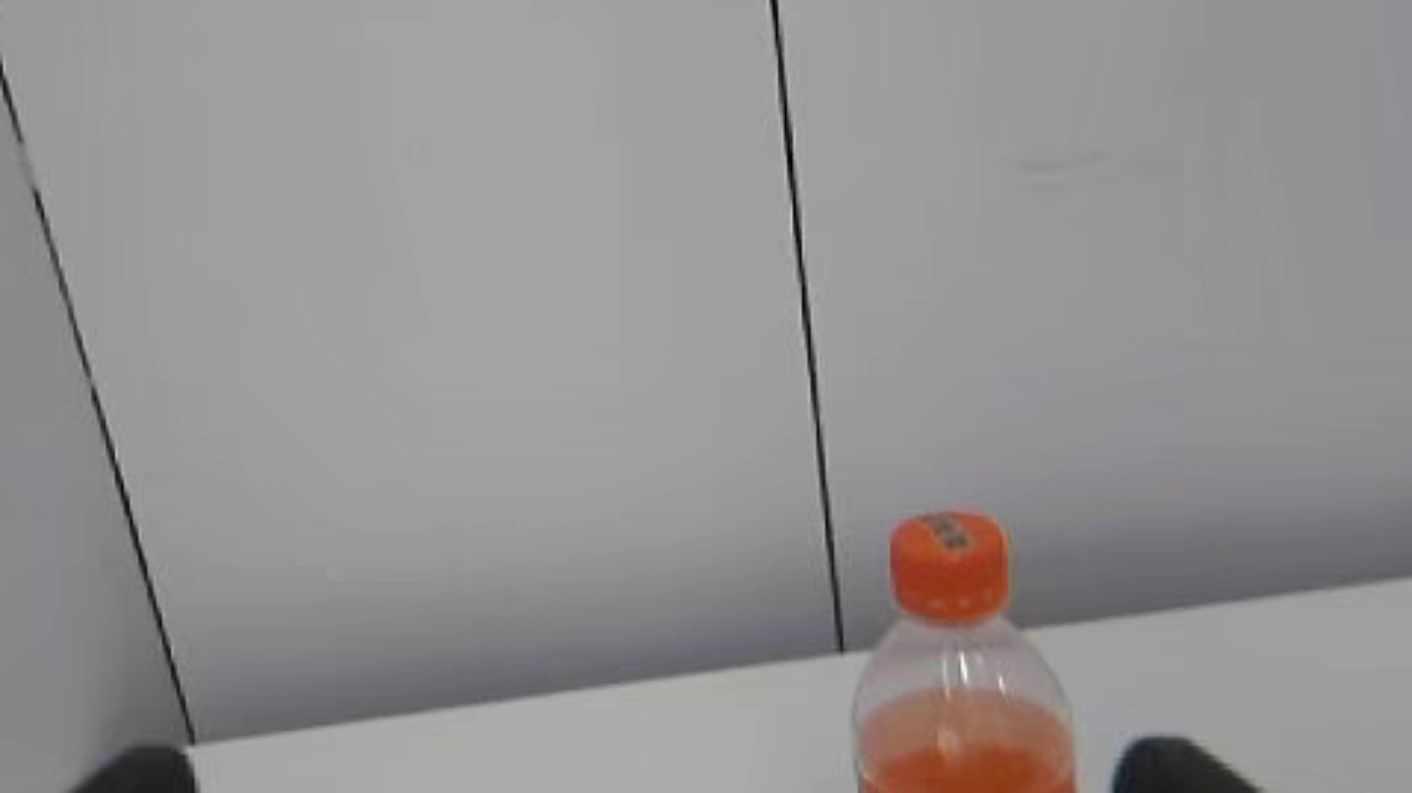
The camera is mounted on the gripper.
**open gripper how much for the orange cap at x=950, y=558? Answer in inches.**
1.2 in

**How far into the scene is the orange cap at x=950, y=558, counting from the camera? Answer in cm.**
37.3 cm

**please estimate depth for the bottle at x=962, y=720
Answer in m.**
0.380 m

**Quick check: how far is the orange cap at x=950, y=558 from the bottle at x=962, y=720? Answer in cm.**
4.4 cm

